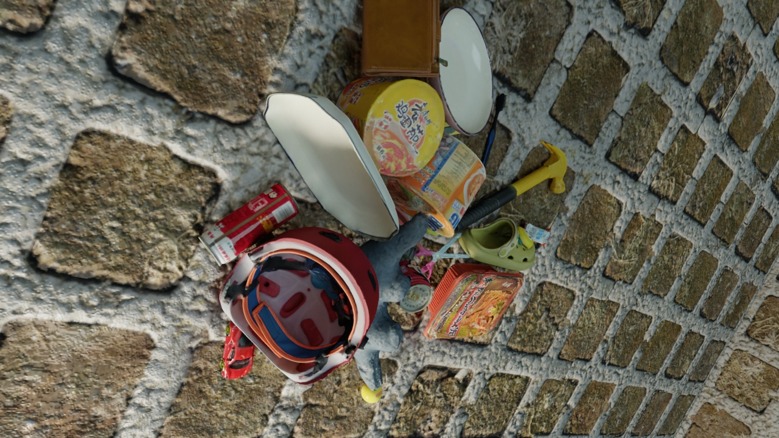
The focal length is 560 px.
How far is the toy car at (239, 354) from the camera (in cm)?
85.7
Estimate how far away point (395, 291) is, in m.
0.86
